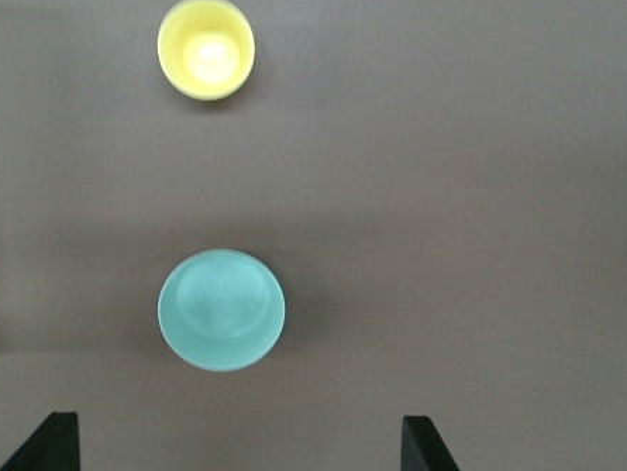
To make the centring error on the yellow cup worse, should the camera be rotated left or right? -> right
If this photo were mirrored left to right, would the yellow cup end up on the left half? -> no
